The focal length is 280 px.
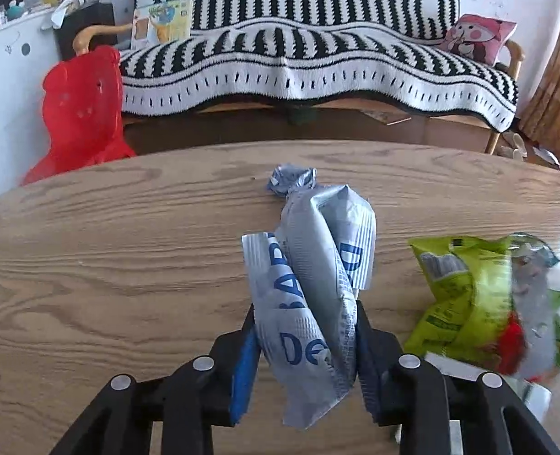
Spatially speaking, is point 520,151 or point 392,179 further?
point 520,151

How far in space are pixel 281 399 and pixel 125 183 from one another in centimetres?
26.0

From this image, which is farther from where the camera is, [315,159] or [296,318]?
[315,159]

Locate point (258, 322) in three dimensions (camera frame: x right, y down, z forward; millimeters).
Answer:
(-8, 35, 100)

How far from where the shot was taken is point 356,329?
0.321 feet

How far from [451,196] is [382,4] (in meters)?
1.246

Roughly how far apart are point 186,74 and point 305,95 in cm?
35.8

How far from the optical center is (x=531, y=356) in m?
0.103

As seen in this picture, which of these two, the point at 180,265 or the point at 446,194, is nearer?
the point at 180,265

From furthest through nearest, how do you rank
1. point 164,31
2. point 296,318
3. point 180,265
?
point 164,31, point 180,265, point 296,318

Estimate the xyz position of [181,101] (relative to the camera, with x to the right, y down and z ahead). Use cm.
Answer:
(-30.3, -38.2, 76.0)

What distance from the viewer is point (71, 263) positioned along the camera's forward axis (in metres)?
0.199

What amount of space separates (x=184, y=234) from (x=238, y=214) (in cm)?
4.7

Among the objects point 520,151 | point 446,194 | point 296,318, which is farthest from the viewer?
point 520,151

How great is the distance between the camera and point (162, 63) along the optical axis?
27.37 inches

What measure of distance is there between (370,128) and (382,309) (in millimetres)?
1297

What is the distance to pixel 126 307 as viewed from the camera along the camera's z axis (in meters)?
0.173

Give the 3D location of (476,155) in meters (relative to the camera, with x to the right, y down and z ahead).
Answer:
(0.269, -0.103, 0.311)

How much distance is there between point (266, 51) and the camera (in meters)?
0.693

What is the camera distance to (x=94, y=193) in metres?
0.264

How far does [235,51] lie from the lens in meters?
0.693

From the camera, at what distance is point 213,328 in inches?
6.49

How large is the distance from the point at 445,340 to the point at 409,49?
92.5 cm
